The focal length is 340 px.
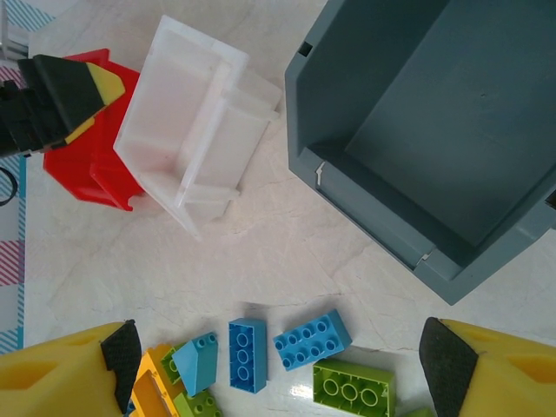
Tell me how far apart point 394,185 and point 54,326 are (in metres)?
0.594

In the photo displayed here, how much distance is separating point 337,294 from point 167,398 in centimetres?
22.8

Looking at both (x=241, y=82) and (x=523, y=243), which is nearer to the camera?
(x=523, y=243)

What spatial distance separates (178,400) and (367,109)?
0.347 meters

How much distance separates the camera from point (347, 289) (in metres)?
0.296

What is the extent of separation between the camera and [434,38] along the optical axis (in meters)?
0.259

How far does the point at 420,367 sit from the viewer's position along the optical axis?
0.863ft

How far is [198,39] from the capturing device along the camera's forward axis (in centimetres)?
29.8

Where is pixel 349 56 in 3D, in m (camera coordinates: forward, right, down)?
(0.218, 0.049, -0.099)

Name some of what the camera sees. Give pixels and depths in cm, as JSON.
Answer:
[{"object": "bare grey bin", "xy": [452, 114], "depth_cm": 25.2}]

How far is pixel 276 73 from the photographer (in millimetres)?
338

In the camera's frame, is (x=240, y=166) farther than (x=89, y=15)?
No

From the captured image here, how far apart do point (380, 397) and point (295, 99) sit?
22.7cm

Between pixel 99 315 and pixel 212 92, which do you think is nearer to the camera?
pixel 212 92

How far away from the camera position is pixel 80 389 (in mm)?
67

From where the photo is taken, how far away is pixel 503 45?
235 millimetres

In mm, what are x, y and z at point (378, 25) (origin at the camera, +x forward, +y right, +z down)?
(218, 67, -119)

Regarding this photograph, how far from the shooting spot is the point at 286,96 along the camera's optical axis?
0.212 meters
